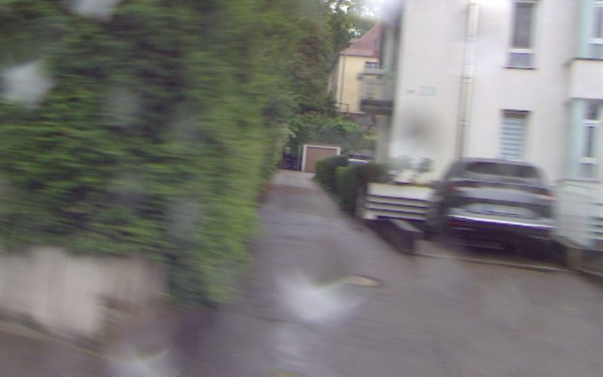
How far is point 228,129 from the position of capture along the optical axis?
651 centimetres

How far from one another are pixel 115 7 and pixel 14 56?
3.14 feet

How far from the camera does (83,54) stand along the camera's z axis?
17.0 feet

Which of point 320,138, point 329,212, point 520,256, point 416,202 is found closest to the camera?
point 520,256

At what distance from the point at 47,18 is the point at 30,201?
1457mm

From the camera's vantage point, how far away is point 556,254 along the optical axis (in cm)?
1206

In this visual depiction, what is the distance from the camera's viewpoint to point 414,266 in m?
10.0

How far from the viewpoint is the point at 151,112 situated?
209 inches

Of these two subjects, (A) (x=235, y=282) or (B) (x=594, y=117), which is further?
(B) (x=594, y=117)

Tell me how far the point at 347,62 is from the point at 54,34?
223 ft

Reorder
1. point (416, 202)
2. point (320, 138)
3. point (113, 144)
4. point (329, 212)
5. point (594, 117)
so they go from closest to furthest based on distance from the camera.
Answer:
point (113, 144)
point (416, 202)
point (594, 117)
point (329, 212)
point (320, 138)

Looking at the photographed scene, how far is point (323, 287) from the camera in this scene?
8.24 meters

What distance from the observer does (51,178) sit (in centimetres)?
537

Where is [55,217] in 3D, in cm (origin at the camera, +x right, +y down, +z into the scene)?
(-201, 23, 534)

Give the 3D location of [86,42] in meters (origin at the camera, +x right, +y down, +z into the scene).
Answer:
(-1.69, -1.10, 5.16)

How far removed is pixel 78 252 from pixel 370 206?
11.9m

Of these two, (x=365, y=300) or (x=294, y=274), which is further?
(x=294, y=274)

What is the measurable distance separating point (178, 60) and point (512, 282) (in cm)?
607

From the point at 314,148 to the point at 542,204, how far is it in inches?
1816

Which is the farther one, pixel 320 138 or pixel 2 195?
pixel 320 138

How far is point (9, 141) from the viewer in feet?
17.7

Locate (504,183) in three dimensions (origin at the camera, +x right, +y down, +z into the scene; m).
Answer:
(3.15, -0.08, 11.28)

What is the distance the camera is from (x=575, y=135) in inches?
657
